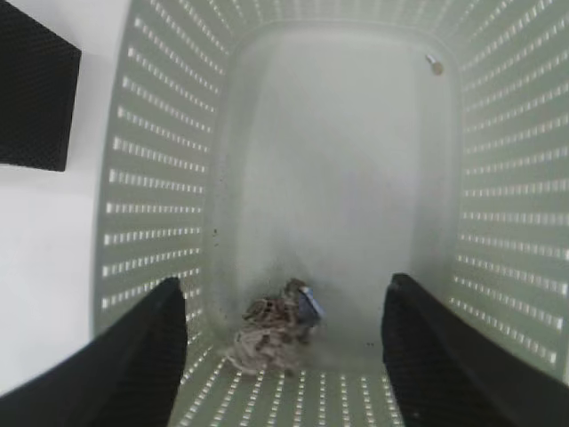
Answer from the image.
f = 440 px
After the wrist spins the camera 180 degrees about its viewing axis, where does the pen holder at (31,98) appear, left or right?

right

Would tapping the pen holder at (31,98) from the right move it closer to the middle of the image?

no

